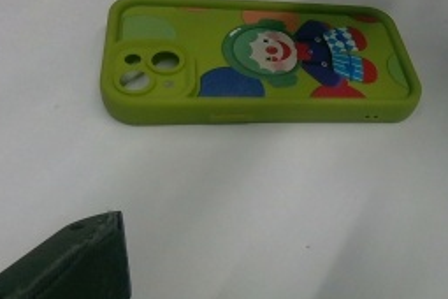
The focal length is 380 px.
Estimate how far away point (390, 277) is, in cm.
15.1
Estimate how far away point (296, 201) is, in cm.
16.1
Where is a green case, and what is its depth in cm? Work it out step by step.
Position in the image: (215, 60)
Opposite edges: (102, 59), (410, 59)
Span in pixels = 410 − 102 = 308 px
Physical span ≈ 15.0 cm
Depth = focal length × physical span / span in pixels = 380 × 15.0 / 308 = 18.5 cm
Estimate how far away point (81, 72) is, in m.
0.178
